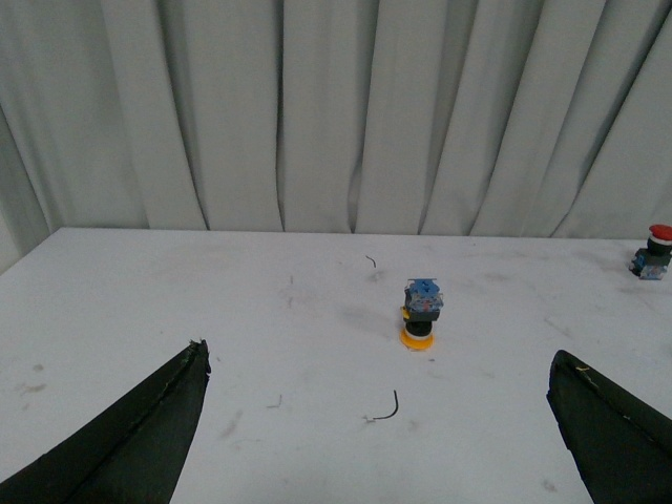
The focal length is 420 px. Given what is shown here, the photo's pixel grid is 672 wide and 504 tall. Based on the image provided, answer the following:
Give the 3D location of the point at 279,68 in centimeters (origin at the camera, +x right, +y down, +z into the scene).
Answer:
(-7.4, -24.5, 54.0)

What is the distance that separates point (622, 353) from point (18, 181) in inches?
32.72

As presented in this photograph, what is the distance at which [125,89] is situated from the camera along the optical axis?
536mm

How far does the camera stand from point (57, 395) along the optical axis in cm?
39.7

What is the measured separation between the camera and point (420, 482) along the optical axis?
33.7cm

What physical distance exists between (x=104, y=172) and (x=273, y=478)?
0.52m

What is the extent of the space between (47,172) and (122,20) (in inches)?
10.65

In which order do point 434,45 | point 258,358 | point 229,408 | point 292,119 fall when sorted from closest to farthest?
point 229,408
point 258,358
point 434,45
point 292,119

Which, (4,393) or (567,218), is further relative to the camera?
(567,218)

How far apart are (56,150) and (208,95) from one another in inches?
9.81

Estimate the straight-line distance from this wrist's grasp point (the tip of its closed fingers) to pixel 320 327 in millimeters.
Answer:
403

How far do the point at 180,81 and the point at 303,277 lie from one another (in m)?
0.31

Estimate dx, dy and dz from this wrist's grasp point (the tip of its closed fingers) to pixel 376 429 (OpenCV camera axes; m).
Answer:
(0.027, 0.135, 0.277)

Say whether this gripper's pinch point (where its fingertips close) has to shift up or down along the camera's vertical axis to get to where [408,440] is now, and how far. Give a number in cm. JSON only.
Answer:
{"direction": "down", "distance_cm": 14.1}

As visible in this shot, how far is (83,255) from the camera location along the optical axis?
0.61m

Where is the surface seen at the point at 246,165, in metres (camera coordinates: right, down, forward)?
(-0.133, -0.135, 0.612)

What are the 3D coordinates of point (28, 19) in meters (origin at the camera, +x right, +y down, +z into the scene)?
(-0.371, -0.286, 0.500)

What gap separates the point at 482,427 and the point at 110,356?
0.39 metres

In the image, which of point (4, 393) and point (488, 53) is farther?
point (488, 53)

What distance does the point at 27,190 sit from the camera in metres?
0.62

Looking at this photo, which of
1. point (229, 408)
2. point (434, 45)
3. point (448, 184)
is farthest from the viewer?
point (448, 184)

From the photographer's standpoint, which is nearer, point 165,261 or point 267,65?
point 267,65

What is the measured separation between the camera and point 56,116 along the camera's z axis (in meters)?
0.57

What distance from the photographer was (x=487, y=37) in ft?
1.69

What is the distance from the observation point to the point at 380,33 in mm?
505

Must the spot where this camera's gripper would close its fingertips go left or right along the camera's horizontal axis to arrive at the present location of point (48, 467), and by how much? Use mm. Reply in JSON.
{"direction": "left", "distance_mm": 52}

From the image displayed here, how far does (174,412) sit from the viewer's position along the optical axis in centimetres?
8.2
